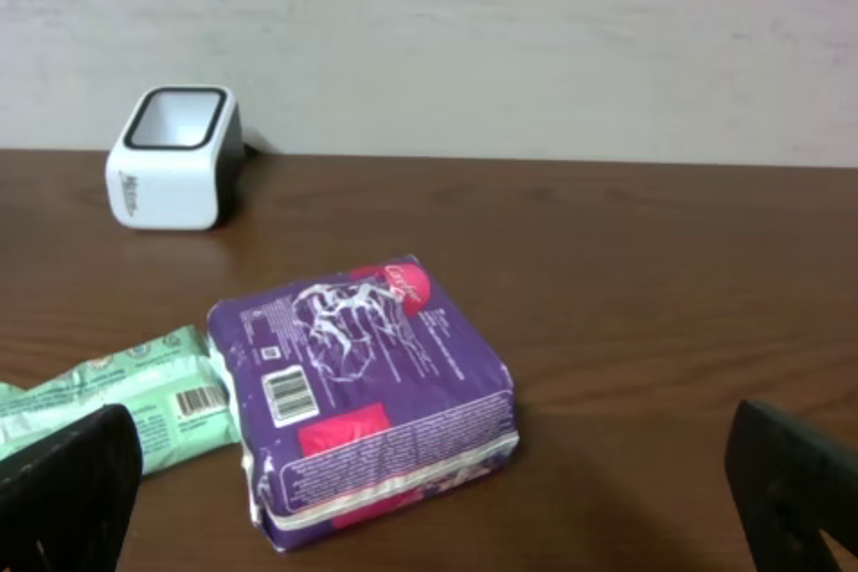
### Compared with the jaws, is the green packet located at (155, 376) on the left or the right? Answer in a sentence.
The lateral correction needed for the green packet located at (155, 376) is to the left.

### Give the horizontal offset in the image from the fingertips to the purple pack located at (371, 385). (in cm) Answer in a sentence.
The lateral move that lines the hand up with the purple pack located at (371, 385) is 2.3 centimeters left.

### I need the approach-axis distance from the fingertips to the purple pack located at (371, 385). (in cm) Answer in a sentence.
The axial distance from the jaws to the purple pack located at (371, 385) is 12.6 centimeters.

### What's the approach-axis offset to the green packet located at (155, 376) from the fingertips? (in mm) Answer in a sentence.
In the pointing direction, the distance still to close between the jaws and the green packet located at (155, 376) is 160 millimeters.

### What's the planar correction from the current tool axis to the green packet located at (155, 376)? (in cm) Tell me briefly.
Move the gripper 13.3 centimeters left and 10.6 centimeters down.

